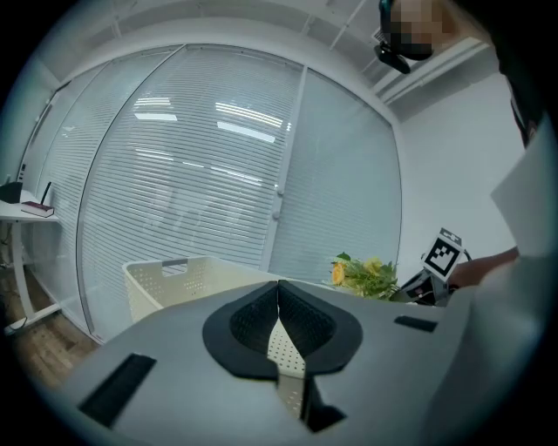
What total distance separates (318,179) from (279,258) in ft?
1.46

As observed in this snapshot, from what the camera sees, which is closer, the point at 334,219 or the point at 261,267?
the point at 261,267

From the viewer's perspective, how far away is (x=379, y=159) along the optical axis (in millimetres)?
847

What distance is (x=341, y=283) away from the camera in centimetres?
44.6

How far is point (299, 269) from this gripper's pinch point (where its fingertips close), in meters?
0.54

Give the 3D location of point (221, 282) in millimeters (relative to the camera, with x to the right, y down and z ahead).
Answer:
(-162, 180, 340)

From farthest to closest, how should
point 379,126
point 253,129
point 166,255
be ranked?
point 379,126
point 253,129
point 166,255

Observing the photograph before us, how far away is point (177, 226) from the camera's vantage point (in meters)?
0.47

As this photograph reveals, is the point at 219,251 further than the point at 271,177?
No

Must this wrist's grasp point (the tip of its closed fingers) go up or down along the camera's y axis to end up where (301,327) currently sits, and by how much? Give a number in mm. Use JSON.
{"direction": "down", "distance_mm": 21}

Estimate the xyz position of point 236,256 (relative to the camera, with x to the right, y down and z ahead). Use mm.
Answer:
(-175, 153, 529)

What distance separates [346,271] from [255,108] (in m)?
0.90

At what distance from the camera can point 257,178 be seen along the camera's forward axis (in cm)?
56.7

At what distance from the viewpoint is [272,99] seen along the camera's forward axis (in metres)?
0.61

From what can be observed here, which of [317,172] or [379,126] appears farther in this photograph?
[379,126]

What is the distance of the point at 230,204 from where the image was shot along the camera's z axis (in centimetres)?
53.1

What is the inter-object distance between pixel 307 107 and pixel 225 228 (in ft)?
2.85

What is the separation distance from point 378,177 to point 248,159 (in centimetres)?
93.4

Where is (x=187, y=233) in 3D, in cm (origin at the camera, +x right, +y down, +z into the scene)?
(-37.1, 5.2, 47.7)

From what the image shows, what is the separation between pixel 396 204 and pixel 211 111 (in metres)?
1.45

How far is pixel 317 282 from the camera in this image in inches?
24.75

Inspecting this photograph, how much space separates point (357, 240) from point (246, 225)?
64.2 centimetres

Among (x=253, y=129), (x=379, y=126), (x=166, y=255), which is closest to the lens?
(x=166, y=255)

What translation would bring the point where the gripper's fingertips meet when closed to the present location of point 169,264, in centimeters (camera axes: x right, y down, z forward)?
(-24.1, 4.1, 11.7)

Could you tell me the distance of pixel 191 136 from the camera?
0.49m

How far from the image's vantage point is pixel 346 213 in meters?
0.70

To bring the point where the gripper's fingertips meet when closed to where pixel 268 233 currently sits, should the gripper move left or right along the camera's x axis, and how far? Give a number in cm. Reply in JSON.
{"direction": "left", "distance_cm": 4.8}
